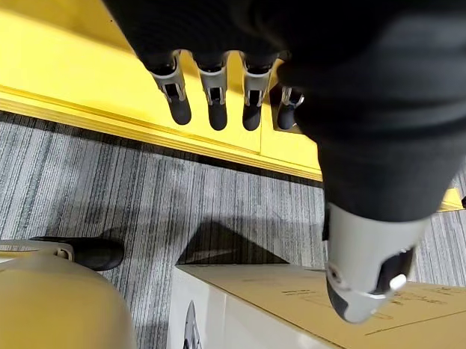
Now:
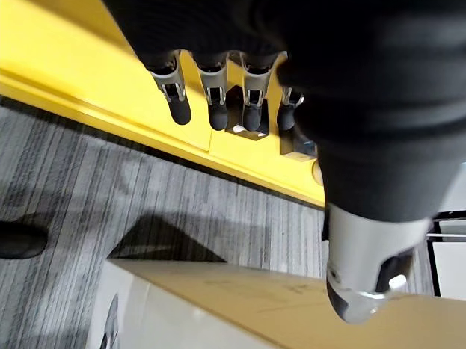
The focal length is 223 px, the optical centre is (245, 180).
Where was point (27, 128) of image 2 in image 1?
[96, 153]
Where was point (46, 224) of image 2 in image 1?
[122, 237]
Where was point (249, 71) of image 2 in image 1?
on the gripper
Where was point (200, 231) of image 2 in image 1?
[257, 233]
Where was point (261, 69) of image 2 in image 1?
on the gripper
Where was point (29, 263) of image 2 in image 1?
[111, 273]
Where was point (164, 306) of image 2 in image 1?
[246, 321]
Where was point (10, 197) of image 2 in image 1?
[90, 215]
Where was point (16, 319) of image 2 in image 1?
hidden
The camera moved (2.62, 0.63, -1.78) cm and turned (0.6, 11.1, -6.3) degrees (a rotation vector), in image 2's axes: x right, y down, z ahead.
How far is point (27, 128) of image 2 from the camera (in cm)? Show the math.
In image 1: (96, 153)
Lens distortion: small
Without the rotation = (96, 153) rotated by (-0.6, -11.1, 6.3) degrees = (28, 129)
Shift in x = 28 - 27 = 1 px, too small to triangulate
Depth ≈ 46.8 cm
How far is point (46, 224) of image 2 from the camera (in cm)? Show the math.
In image 1: (122, 237)
Lens distortion: small
Without the rotation = (122, 237) rotated by (-0.6, -11.1, 6.3) degrees = (51, 229)
Shift in x = 51 - 46 = 5 px, too small to triangulate
Depth ≈ 46.1 cm
